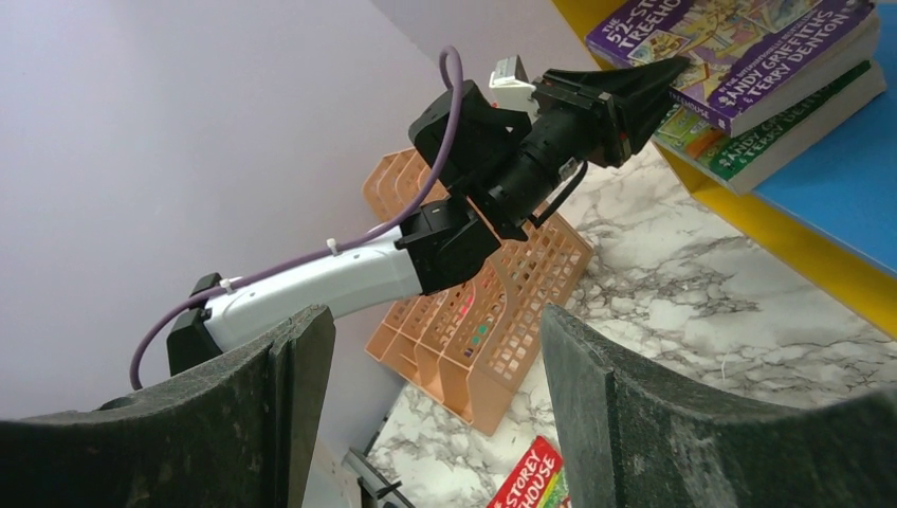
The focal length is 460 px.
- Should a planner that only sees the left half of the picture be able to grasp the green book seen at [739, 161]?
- No
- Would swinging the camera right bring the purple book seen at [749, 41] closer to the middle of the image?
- Yes
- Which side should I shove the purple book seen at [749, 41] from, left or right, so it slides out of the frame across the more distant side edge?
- Right
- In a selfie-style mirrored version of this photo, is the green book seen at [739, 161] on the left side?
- Yes
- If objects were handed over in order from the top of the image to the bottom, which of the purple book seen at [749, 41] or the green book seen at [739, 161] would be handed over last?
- The green book
